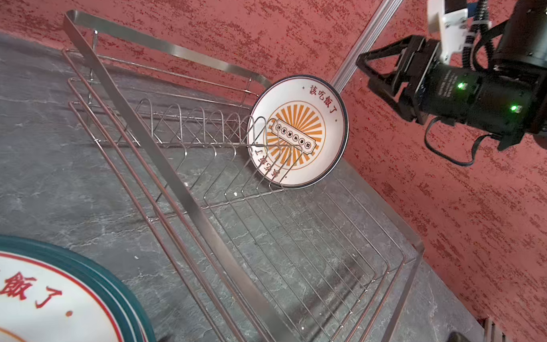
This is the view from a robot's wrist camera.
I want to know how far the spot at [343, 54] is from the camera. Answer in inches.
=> 32.6
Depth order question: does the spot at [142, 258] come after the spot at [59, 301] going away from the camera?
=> Yes
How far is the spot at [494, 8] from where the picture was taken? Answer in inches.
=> 23.7
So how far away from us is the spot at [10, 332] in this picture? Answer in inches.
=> 6.9
